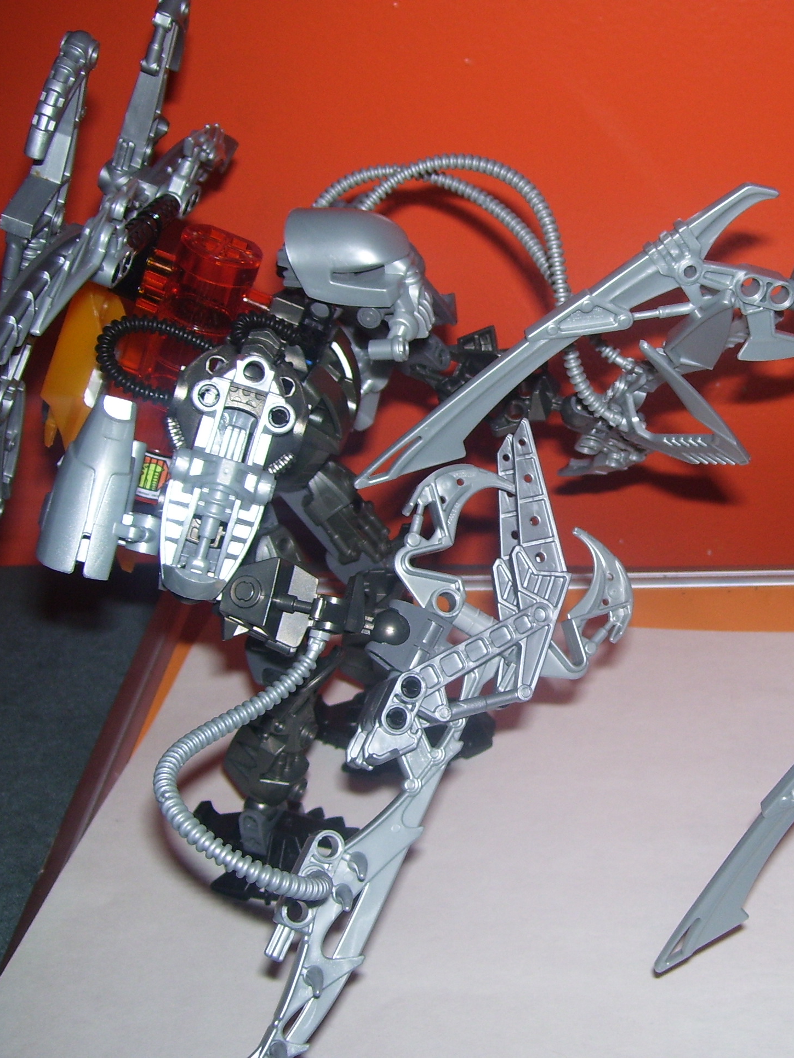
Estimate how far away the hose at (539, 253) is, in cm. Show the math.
Edges: (320, 195), (623, 423)
True span ≈ 12.0 cm
Apparent span = √((623 − 320)² + (423 − 195)²) = 379 px
Focal length ≈ 1510 px
Distance from the camera = focal length × true span / apparent span = 1510 × 12.0 / 379 = 47.8 cm
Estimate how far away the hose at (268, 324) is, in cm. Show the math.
Edges: (228, 339), (302, 333)
True span ≈ 2.2 cm
Apparent span = √((302 − 228)² + (339 − 333)²) = 74 px
Distance from the camera = focal length × true span / apparent span = 1510 × 2.2 / 74 = 44.9 cm
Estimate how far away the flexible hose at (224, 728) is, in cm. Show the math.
Edges: (313, 628), (315, 901)
True span ≈ 6.4 cm
Apparent span = √((315 − 313)² + (901 − 628)²) = 273 px
Distance from the camera = focal length × true span / apparent span = 1510 × 6.4 / 273 = 35.4 cm
